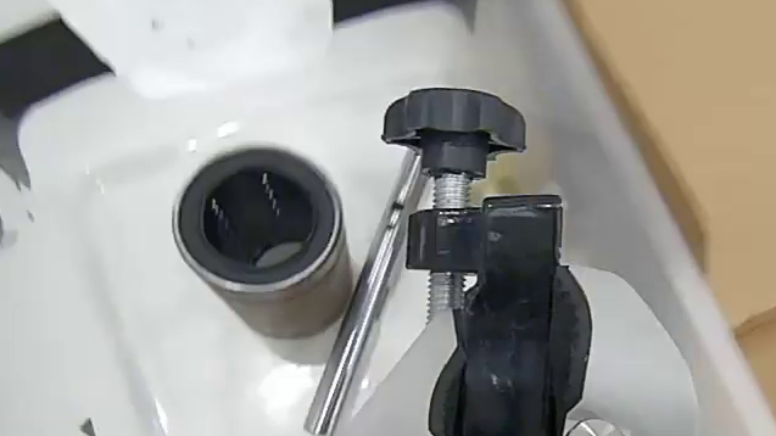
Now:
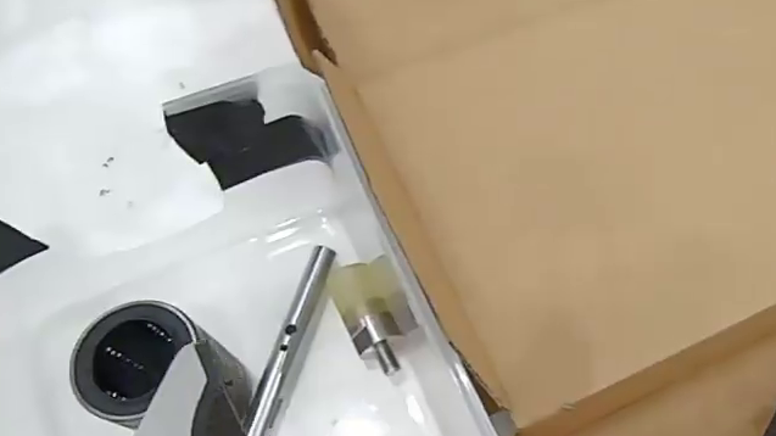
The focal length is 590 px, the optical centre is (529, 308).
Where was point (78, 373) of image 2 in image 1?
[184, 227]
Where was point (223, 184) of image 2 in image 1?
[336, 16]
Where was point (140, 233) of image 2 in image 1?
[207, 77]
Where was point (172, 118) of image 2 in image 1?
out of view
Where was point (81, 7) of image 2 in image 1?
out of view
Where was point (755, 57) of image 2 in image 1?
out of view
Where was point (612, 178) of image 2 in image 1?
out of view
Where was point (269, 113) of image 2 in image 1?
out of view
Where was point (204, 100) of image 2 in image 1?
out of view
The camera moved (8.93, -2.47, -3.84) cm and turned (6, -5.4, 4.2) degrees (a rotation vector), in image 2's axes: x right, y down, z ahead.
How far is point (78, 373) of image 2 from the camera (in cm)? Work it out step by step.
Match in image 1: (184, 227)
Lens distortion: small
Corrected for the turn = (184, 227) rotated by (-6, 5.4, -4.2) degrees = (254, 314)
Disparity in x = 254 - 78 = 176 px
Pixels from centre = 254 - 529 = -275 px
Depth = (focal length * move right - pixels from centre * move ahead) / disparity = (590 * 8.93 - (-275) * (-3.84)) / 176 = (5268.7 - 1056) / 176 = 4212.7 / 176 = 23.9 cm
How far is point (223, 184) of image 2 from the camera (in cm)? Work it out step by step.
Match in image 1: (336, 16)
Lens distortion: small
Corrected for the turn = (336, 16) rotated by (-6, 5.4, -4.2) degrees = (386, 108)
Disparity in x = 386 - 223 = 163 px
Pixels from centre = 386 - 529 = -143 px
Depth = (focal length * move right - pixels from centre * move ahead) / disparity = (590 * 8.93 - (-143) * (-3.84)) / 163 = (5268.7 - 549.12) / 163 = 4719.58 / 163 = 29.0 cm
